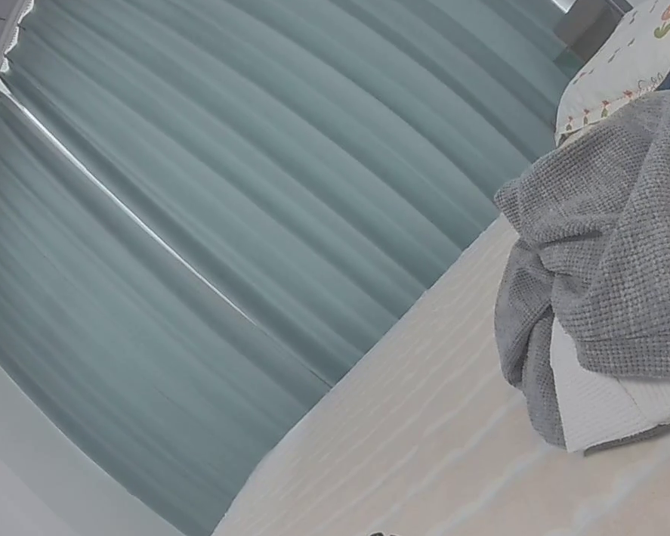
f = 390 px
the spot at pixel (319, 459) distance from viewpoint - 0.72 meters
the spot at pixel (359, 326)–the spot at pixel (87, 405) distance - 1.70 meters
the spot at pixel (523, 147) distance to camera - 1.33 meters
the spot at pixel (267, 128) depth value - 1.51 meters
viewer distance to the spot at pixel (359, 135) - 1.45 meters
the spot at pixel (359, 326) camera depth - 1.58 meters
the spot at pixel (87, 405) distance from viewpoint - 2.00 meters
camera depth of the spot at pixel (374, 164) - 1.46 meters
